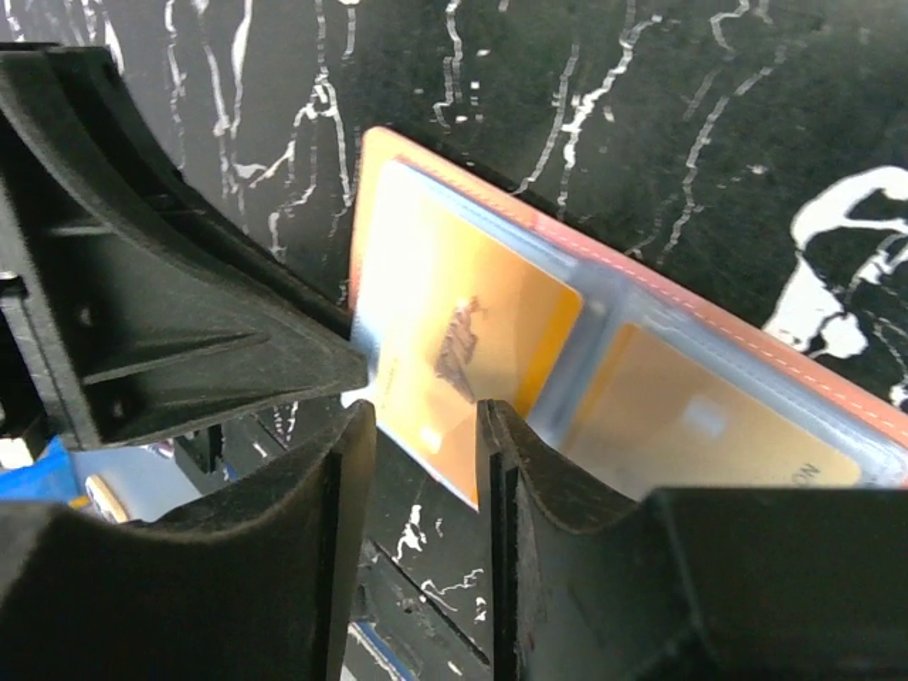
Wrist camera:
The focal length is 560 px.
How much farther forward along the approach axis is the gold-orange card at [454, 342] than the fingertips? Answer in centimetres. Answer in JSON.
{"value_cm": 2.0}
